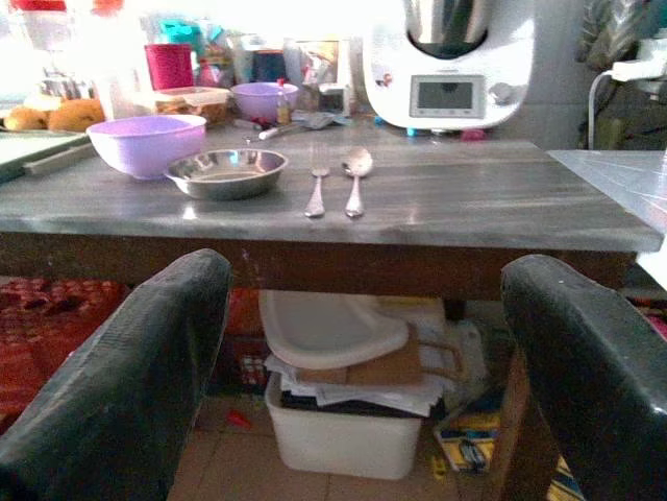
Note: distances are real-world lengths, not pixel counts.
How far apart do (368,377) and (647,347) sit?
79.1 cm

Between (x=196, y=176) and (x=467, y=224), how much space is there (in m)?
0.310

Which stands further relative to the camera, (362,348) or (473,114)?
(362,348)

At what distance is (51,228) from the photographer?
426 millimetres

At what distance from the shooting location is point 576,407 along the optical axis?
2.78 inches

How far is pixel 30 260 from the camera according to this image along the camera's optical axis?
1.525ft

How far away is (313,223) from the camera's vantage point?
399 millimetres

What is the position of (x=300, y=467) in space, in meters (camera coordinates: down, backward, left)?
(0.492, -0.927, 0.069)

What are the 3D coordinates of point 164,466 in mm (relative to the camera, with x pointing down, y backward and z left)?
(36, -67, 27)

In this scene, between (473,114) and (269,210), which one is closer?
(269,210)

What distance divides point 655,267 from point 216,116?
719 mm

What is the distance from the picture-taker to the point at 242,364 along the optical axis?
109.8 centimetres

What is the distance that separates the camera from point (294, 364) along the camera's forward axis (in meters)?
0.836

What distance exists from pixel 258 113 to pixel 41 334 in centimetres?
53.8

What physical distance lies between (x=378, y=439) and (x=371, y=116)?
66.5cm

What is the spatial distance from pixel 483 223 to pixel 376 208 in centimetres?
10.4

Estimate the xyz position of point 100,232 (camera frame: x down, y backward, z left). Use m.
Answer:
(-0.012, -0.422, 0.233)

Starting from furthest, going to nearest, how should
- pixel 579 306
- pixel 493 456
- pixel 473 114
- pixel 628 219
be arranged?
1. pixel 473 114
2. pixel 493 456
3. pixel 628 219
4. pixel 579 306

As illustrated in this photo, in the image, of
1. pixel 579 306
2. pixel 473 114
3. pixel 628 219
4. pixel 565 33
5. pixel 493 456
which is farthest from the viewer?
pixel 565 33

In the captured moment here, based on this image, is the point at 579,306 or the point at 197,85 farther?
the point at 197,85

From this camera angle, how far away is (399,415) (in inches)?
31.20

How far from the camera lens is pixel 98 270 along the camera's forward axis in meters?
0.463

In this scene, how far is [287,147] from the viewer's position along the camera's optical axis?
0.674m
